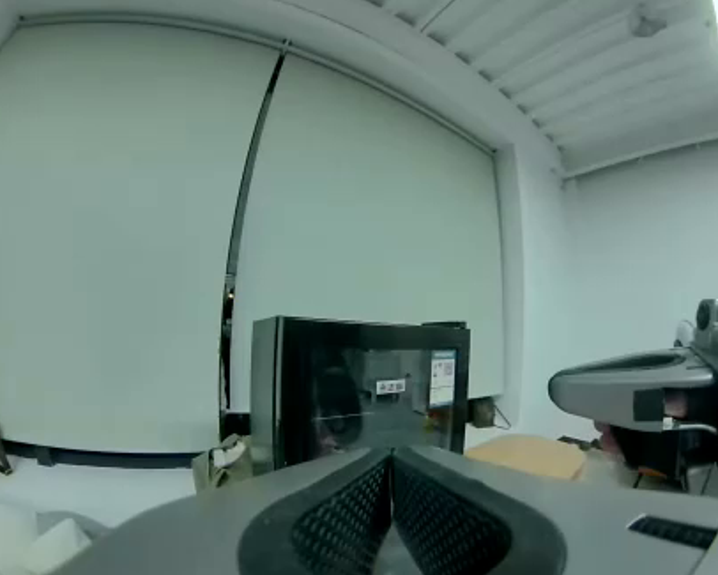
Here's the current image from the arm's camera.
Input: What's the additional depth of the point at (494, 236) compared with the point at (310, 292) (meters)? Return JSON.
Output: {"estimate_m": 0.61}
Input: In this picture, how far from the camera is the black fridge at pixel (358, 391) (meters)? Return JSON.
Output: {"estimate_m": 0.39}
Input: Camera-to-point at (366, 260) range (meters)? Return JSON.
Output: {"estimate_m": 1.34}
